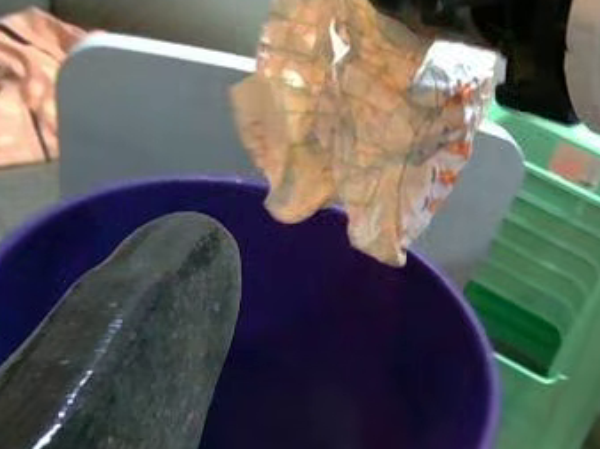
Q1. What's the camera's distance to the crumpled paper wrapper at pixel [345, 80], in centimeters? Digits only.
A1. 27.3

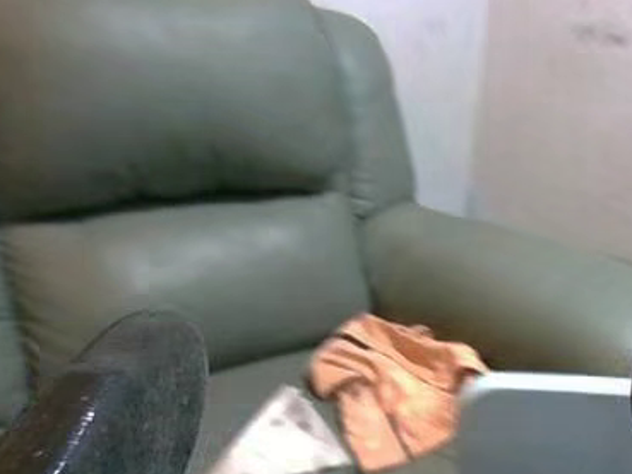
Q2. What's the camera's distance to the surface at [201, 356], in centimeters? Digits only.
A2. 10.3

